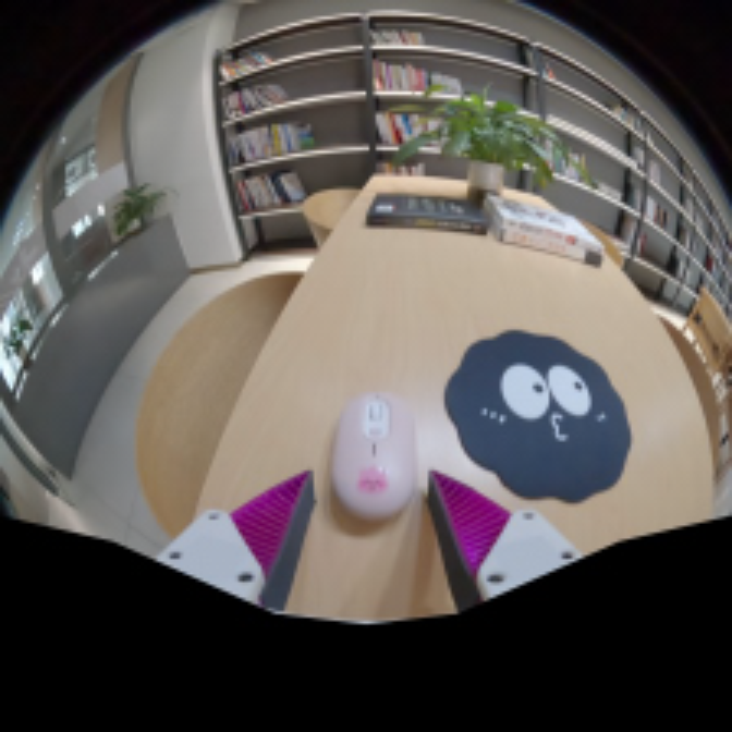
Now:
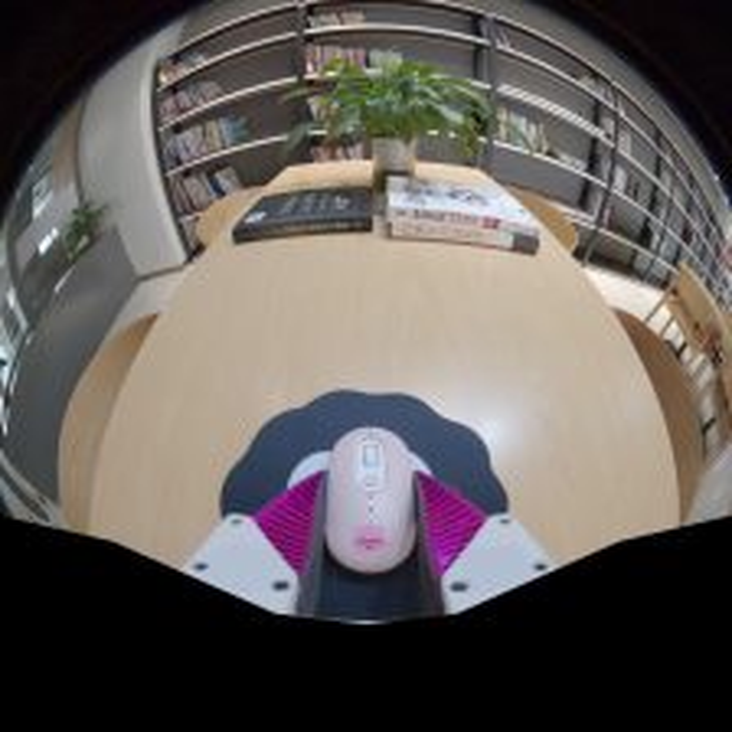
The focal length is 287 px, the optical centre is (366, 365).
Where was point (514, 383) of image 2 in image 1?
[608, 343]
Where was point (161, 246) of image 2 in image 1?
[218, 241]
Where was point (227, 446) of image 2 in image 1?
[435, 364]
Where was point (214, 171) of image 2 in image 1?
[278, 174]
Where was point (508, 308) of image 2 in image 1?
[592, 300]
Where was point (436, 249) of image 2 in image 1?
[536, 255]
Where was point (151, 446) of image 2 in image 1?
[342, 366]
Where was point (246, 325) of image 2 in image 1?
[417, 284]
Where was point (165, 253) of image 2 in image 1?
[221, 248]
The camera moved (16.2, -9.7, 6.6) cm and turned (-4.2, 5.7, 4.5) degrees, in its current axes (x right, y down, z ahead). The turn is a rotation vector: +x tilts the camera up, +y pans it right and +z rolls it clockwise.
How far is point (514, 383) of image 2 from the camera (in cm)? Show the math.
Same point in image 1: (608, 343)
Lens distortion: too large to triangulate
Estimated depth ~ 25.5 cm
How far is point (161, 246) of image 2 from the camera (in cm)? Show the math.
Same point in image 1: (218, 241)
Lens distortion: too large to triangulate
Estimated depth ~ 171.7 cm
